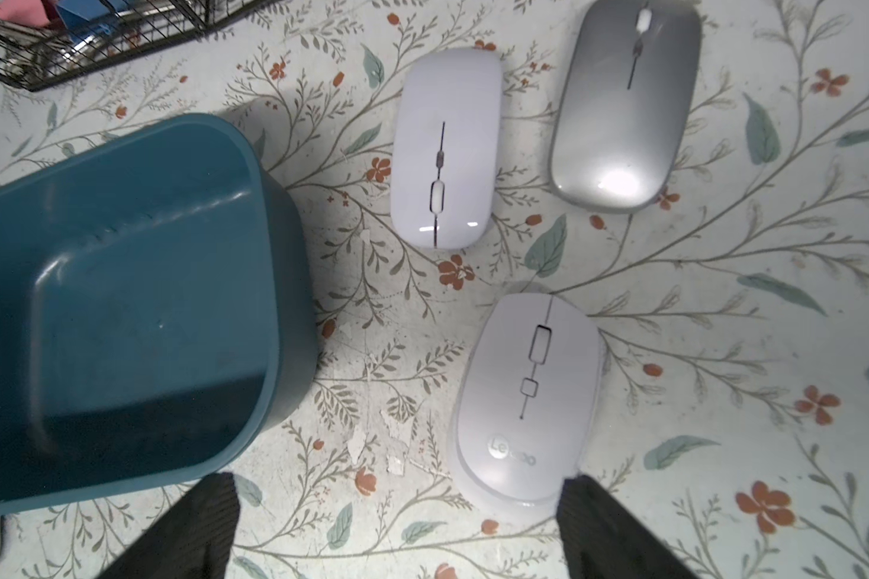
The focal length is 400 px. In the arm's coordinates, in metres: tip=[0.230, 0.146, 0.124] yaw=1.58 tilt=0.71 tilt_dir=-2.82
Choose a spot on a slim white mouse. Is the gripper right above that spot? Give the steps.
Slim white mouse: at (443, 148)
Spot straight below the gripper: (456, 431)
Offset right in the picture ≈ -0.005 m
Offset up in the picture ≈ 0.133 m
Picture right, in the arm's axes = (cos(yaw), sin(yaw)) = (cos(1.58), sin(1.58)) = (-0.009, 1.000)
Picture up, in the arm's axes = (-sin(yaw), cos(yaw)) = (-1.000, -0.009)
Move = offset right * picture right + offset up * picture up = -0.005 * (-0.009, 1.000) + 0.133 * (-1.000, -0.009) = (-0.133, -0.006) m
Target = tip + move = (0.230, 0.146) + (-0.133, -0.006) = (0.097, 0.140) m
Length of the move = sqrt((-0.133)^2 + (-0.006)^2) = 0.133 m
Lined up (within 0.02 m)? 0.133 >= 0.02, so no
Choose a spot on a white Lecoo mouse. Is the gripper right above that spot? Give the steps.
White Lecoo mouse: at (527, 400)
Spot straight below the gripper: (456, 431)
Offset right in the picture ≈ 0.031 m
Offset up in the picture ≈ 0.015 m
Picture right, in the arm's axes = (cos(yaw), sin(yaw)) = (cos(1.58), sin(1.58)) = (-0.009, 1.000)
Picture up, in the arm's axes = (-sin(yaw), cos(yaw)) = (-1.000, -0.009)
Move = offset right * picture right + offset up * picture up = 0.031 * (-0.009, 1.000) + 0.015 * (-1.000, -0.009) = (-0.015, 0.031) m
Target = tip + move = (0.230, 0.146) + (-0.015, 0.031) = (0.215, 0.177) m
Length of the move = sqrt((-0.015)^2 + 0.031^2) = 0.034 m
Lined up (within 0.02 m)? 0.034 >= 0.02, so no
